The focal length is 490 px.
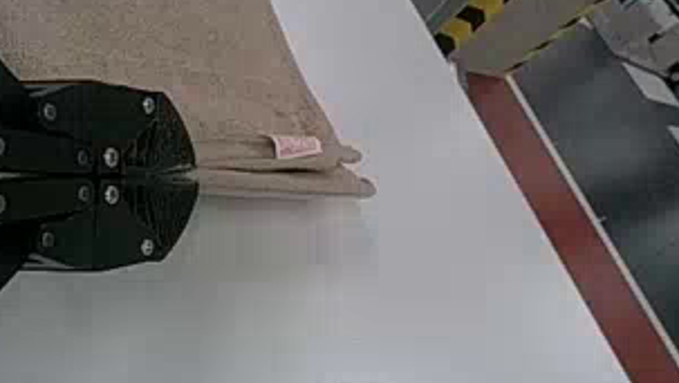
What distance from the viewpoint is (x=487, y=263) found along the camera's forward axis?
0.371 meters

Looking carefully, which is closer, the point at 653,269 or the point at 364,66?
the point at 364,66

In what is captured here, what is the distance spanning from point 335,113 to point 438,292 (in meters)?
0.144

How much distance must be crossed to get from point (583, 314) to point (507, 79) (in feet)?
9.148

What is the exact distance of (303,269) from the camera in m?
0.270

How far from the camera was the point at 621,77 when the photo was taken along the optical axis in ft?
17.227

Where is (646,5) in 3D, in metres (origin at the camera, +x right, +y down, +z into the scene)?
(3.578, -2.168, 5.408)

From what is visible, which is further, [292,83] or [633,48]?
[633,48]

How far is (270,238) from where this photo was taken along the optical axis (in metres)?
0.268

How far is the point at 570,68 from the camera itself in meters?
4.095

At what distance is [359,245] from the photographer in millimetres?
304

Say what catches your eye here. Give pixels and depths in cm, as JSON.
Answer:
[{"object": "towel", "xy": [135, 7], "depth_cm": 27.2}]

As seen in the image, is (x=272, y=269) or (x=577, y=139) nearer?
(x=272, y=269)

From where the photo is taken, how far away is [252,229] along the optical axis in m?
0.264

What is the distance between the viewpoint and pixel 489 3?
2.096 meters

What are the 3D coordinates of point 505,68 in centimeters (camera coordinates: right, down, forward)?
(95.3, -70.9, 273.0)

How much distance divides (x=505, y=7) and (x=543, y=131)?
3.310 ft

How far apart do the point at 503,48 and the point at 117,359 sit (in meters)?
2.608
